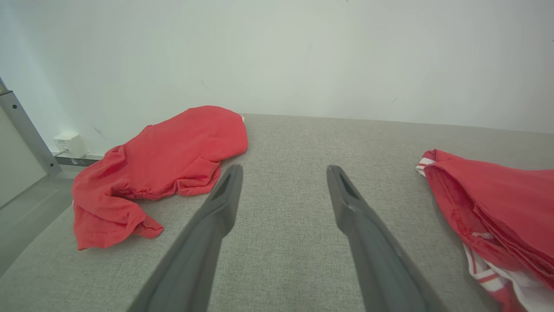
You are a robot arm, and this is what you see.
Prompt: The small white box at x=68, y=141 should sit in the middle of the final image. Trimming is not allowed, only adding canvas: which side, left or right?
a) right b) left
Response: b

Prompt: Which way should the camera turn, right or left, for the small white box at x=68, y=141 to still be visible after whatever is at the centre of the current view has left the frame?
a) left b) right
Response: a

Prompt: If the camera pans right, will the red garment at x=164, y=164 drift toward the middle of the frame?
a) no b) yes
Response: a

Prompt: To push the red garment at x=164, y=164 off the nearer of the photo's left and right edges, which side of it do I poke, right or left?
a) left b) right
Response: b

